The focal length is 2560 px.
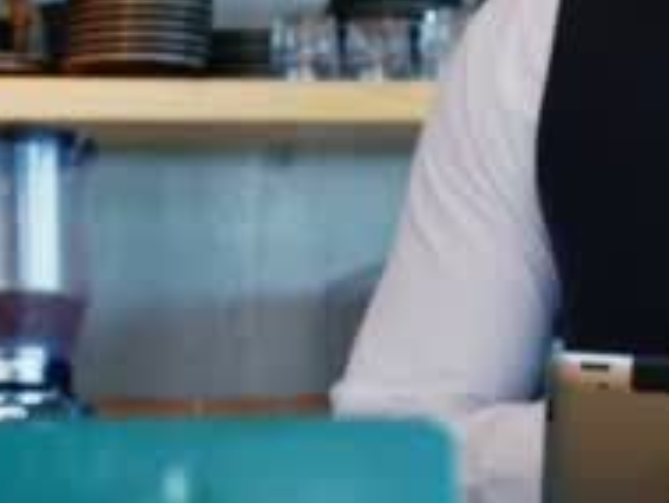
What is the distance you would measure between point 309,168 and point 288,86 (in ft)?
1.12

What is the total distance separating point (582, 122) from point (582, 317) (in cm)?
12

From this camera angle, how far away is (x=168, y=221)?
3.08 metres

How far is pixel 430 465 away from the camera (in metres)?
0.42

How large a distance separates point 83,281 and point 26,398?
15.5 inches

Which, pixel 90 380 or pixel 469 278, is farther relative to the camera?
pixel 90 380

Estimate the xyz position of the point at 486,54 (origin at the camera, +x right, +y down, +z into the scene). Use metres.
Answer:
(0.10, -0.13, 1.63)

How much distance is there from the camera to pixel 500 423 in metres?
1.50

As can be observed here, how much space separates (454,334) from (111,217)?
5.11 feet

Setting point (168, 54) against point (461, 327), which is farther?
point (168, 54)

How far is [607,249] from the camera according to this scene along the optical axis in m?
1.53

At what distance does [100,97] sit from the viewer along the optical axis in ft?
9.01

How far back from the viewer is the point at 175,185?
3089 millimetres

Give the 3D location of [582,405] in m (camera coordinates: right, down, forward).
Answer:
(0.12, 0.07, 1.22)

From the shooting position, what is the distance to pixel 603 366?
1.20 m

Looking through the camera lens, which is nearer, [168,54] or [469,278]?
[469,278]

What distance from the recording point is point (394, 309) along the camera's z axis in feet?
5.24

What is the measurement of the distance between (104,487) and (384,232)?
2697 mm

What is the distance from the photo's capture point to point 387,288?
5.31ft

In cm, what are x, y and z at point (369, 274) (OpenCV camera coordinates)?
(4, 3, 306)

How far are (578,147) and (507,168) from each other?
54 mm
